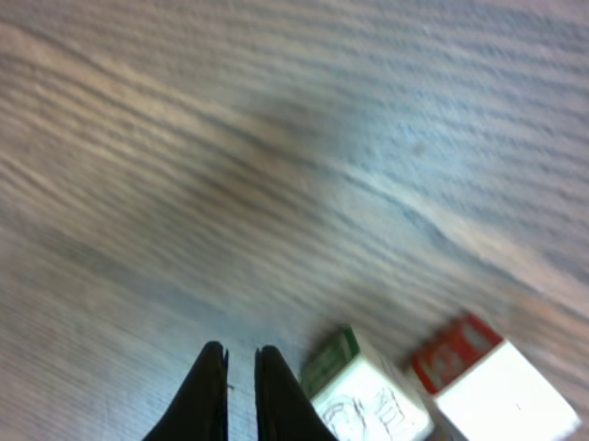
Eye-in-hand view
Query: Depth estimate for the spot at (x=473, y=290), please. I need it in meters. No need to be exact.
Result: 0.15 meters, roughly.
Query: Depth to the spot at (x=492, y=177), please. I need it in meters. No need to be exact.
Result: It's roughly 0.15 meters from the lens.
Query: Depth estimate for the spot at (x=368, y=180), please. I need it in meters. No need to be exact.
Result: The camera is 0.15 meters from the spot at (x=368, y=180).
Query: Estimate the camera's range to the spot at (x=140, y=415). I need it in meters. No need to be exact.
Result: The depth is 0.16 meters.
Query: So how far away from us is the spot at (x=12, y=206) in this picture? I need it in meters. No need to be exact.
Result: That's 0.15 meters.
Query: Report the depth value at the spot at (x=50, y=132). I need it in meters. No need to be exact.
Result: The camera is 0.15 meters from the spot at (x=50, y=132).
